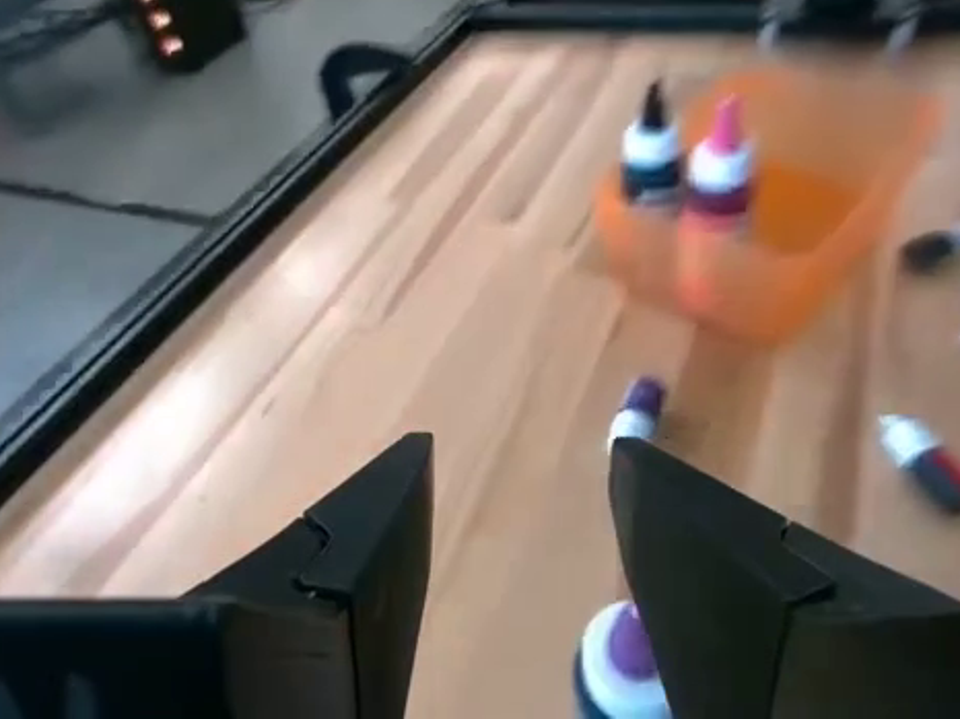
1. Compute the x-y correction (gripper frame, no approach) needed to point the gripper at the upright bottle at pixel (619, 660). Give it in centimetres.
It's 2.5 centimetres right and 6.7 centimetres down in the gripper's frame.
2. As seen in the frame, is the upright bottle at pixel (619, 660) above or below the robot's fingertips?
The upright bottle at pixel (619, 660) appears below the robot's fingertips in the frame.
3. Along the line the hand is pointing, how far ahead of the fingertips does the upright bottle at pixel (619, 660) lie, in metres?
0.027 metres more.
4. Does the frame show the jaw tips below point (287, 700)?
No.
